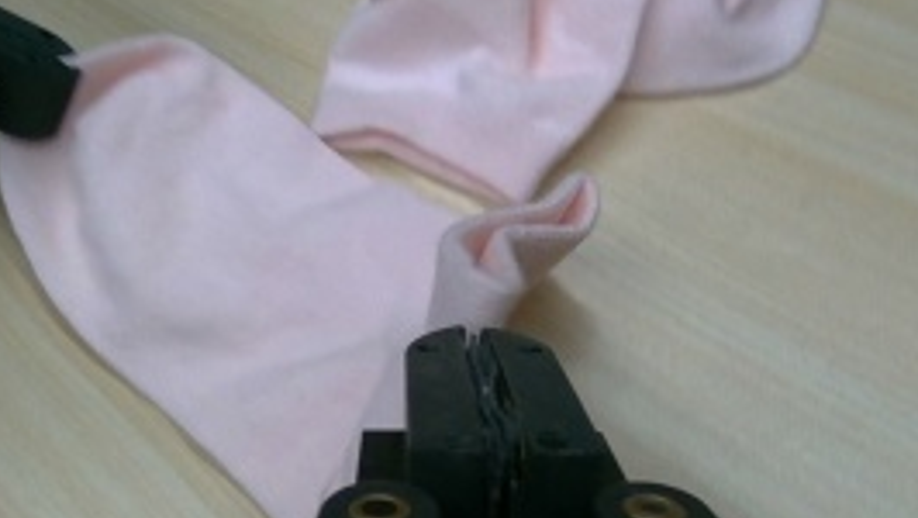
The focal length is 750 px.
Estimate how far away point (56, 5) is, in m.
0.256
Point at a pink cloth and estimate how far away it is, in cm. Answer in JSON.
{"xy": [253, 271], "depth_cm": 17.8}
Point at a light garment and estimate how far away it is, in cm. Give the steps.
Location: (515, 25)
Endpoints: (329, 67), (785, 67)
Size in pixels = 785 − 329 = 456 px
Physical size ≈ 11.7 cm
Distance from the camera = focal length × physical size / size in pixels = 750 × 11.7 / 456 = 19.2 cm
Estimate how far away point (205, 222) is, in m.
0.186
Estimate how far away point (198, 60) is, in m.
0.205
